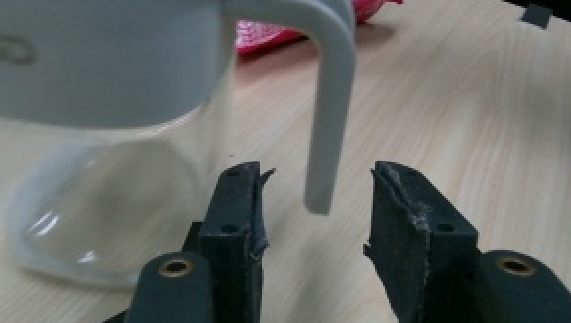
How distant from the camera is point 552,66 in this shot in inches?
11.97

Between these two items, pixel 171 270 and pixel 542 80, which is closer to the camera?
pixel 171 270

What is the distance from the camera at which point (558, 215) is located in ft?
0.625

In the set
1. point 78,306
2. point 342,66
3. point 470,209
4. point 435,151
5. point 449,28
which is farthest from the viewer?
point 449,28

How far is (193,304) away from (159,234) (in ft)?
0.317

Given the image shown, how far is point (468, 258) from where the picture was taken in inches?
2.60

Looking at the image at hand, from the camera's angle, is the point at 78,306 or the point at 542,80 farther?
the point at 542,80

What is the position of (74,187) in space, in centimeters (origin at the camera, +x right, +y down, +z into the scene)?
(-8.1, 1.0, 16.3)

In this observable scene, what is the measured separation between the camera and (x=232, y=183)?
9.5cm

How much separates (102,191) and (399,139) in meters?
0.140

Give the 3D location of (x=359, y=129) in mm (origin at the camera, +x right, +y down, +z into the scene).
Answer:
(37, -16, 217)

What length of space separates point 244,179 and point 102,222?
0.274 ft

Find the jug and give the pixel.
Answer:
(62, 48)

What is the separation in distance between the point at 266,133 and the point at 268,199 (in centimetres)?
4.2

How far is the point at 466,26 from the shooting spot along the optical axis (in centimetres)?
33.6

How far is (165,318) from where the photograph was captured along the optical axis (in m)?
0.060

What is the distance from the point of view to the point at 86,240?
147 millimetres

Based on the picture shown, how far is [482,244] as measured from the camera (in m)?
0.171
